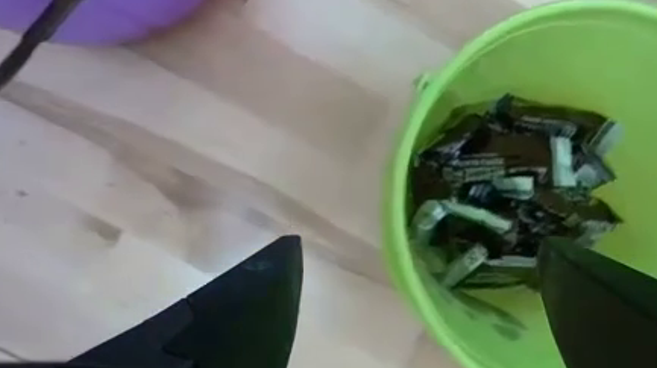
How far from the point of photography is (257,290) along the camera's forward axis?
78 millimetres

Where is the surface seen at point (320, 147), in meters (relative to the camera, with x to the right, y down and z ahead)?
(-0.003, -0.021, 0.279)

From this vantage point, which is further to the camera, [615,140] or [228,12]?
[228,12]

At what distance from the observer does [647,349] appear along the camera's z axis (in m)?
0.067

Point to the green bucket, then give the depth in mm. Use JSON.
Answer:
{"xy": [601, 197], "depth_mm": 255}

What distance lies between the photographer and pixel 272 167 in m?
0.280

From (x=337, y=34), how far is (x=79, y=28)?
4.94 inches

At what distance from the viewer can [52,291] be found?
285 mm

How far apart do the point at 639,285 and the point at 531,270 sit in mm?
190

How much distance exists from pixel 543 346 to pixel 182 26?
245 millimetres

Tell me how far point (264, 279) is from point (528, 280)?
216 millimetres

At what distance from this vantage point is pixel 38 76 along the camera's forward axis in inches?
11.17

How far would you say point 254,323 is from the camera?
0.075 m

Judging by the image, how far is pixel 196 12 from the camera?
0.280m

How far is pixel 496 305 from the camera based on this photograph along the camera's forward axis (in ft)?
0.822

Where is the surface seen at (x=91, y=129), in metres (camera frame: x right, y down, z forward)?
(-0.127, -0.030, 0.283)

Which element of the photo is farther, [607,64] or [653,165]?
[653,165]

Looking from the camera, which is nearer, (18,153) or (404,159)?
(404,159)
